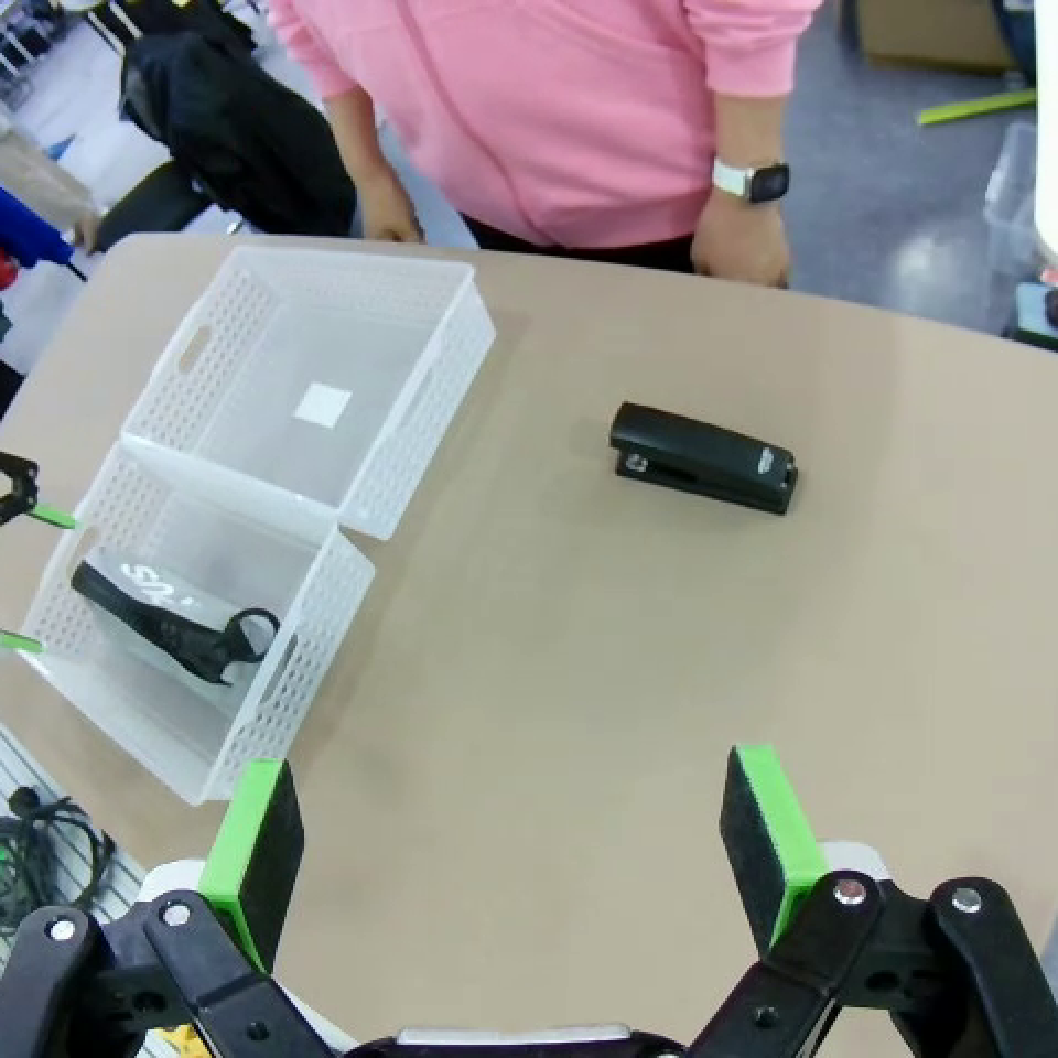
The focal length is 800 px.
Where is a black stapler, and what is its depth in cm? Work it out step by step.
Pixel: (666, 450)
Edges: (611, 435), (795, 481)
Size in pixels = √((795 - 611)² + (481 - 435)²) = 190 px
True size ≈ 11.6 cm
Depth = focal length × true size / size in pixels = 800 × 11.6 / 190 = 48.8 cm
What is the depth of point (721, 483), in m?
0.48
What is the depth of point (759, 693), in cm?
44.6
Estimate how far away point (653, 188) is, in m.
0.62
